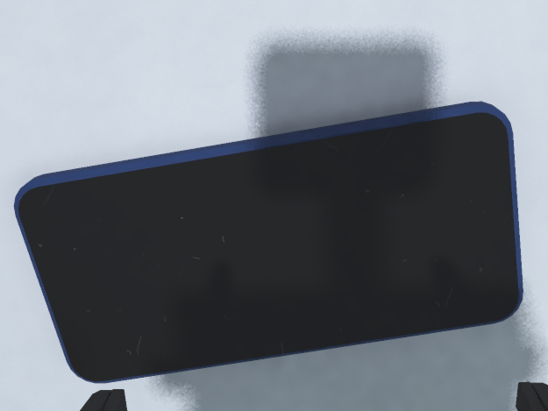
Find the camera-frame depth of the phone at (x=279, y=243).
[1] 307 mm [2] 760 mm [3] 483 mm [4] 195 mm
[4]
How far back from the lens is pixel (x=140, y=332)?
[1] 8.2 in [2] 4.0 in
[1]
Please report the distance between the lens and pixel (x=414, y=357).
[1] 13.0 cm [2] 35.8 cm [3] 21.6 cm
[3]
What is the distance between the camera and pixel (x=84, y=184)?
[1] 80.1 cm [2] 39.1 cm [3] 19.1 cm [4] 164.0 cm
[3]
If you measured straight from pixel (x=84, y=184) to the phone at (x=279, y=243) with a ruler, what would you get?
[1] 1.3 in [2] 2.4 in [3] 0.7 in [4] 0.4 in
[2]
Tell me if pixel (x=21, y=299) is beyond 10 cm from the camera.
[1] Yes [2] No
[1]
